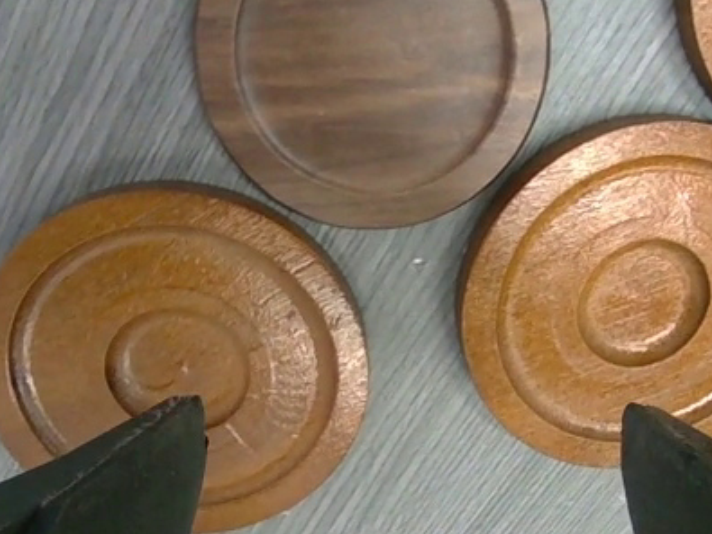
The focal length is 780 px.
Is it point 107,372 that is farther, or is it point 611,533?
point 611,533

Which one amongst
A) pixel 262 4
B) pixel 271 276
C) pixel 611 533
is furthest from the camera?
pixel 611 533

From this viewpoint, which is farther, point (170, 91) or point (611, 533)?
point (611, 533)

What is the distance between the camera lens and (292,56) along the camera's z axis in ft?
0.658

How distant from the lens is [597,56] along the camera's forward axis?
20.8cm

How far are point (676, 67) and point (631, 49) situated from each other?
1.4 centimetres

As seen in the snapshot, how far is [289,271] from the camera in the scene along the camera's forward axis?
0.216 meters

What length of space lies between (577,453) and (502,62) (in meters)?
0.121

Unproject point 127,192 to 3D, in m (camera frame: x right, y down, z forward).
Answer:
(-0.058, -0.019, 0.207)

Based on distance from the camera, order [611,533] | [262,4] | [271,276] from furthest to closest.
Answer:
[611,533] > [271,276] > [262,4]

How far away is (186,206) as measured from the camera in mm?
208

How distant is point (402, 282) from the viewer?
228 millimetres

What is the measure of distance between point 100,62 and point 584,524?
0.209 meters

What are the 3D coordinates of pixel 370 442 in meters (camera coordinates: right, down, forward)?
(0.005, 0.056, 0.247)

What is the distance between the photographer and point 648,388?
9.16 inches

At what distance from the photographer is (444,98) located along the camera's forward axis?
0.205 meters

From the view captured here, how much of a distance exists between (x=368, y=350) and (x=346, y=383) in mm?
13

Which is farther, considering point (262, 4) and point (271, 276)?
point (271, 276)

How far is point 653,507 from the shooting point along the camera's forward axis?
12.2 centimetres

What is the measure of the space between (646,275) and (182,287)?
13.2 cm

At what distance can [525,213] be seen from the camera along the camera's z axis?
0.690 ft

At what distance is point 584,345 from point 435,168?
70 millimetres

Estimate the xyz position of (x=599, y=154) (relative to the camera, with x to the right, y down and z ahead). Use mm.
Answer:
(65, -30, 206)
